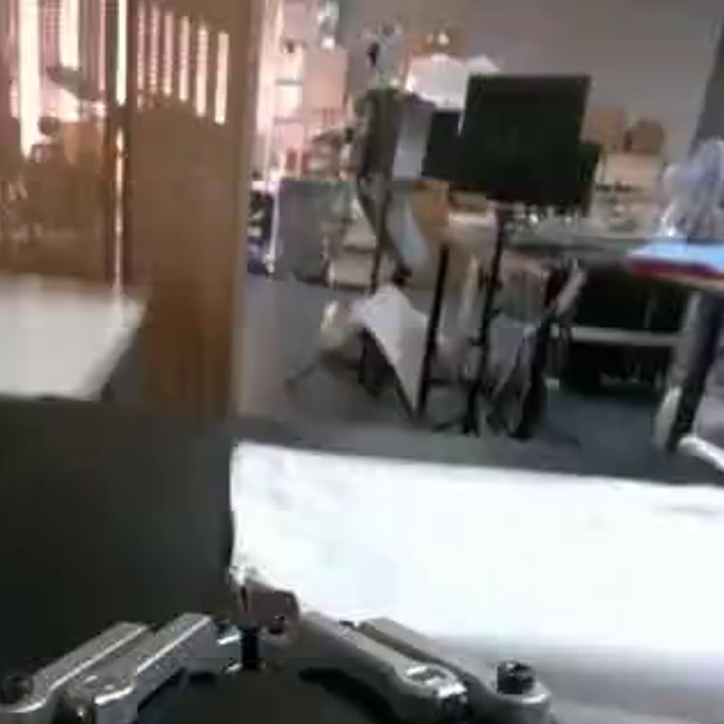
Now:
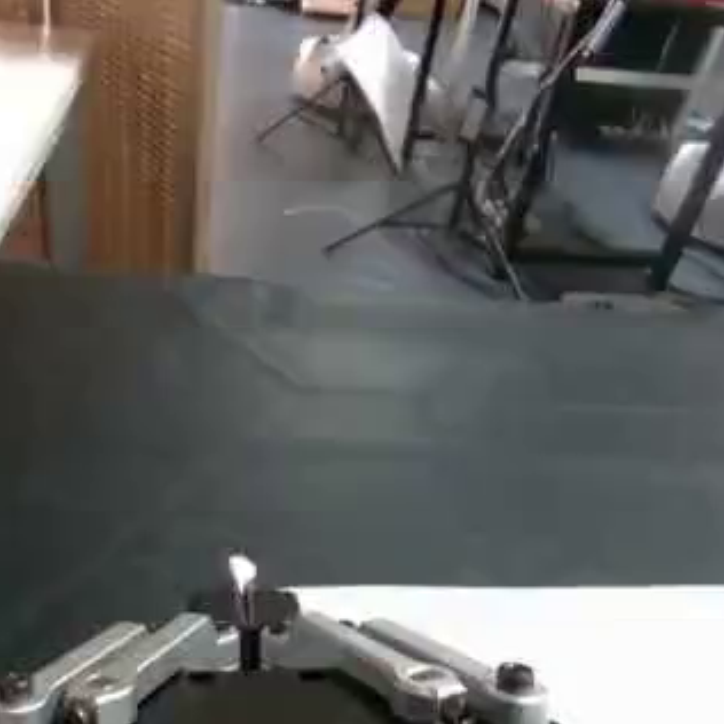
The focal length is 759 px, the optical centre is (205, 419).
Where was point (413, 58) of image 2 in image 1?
[423, 318]
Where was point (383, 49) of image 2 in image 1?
[396, 309]
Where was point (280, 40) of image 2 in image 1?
[308, 306]
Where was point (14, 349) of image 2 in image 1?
[103, 442]
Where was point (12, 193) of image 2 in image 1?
[96, 375]
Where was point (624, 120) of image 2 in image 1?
[621, 371]
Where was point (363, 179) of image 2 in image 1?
[383, 418]
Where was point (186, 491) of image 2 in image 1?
[204, 503]
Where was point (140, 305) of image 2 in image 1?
[181, 426]
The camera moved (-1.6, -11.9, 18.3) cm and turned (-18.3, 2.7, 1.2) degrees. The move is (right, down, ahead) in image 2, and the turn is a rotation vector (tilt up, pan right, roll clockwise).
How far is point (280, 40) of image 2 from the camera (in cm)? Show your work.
Same point in image 1: (308, 306)
Lens distortion: small
Corrected for the turn = (308, 306) rotated by (18.3, -2.7, -1.2) degrees = (275, 35)
Disparity in x = 275 − 280 = -5 px, too small to triangulate
Estimated depth ≈ 469.6 cm
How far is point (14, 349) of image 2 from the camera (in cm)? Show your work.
Same point in image 1: (103, 442)
Lens distortion: small
Corrected for the turn = (103, 442) rotated by (18.3, -2.7, -1.2) degrees = (59, 195)
Disparity in y = 195 − 349 = -154 px
Pixels from centre = 195 − 419 = -224 px
Depth = (focal length × move down − pixels from centre × move ahead) / disparity = (759 × (-11.9) − (-224) × 18.3) / (-154) = (-9032.1 − (-4099.2)) / (-154) = -4932.9 / (-154) = 32.0 cm
